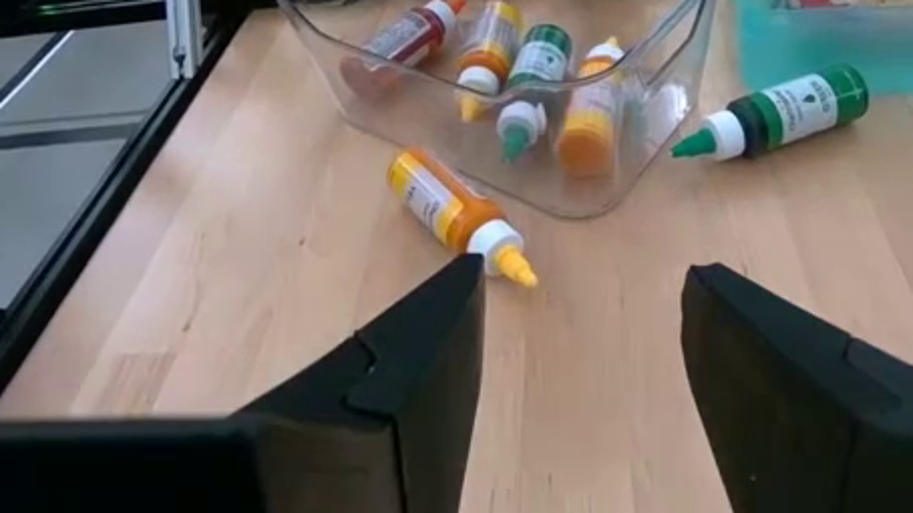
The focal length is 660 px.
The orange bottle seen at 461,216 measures 32 millimetres across.
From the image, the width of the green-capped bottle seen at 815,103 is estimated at 32 millimetres.
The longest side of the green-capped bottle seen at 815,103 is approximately 120 millimetres.
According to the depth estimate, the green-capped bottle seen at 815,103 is 376 millimetres from the camera.
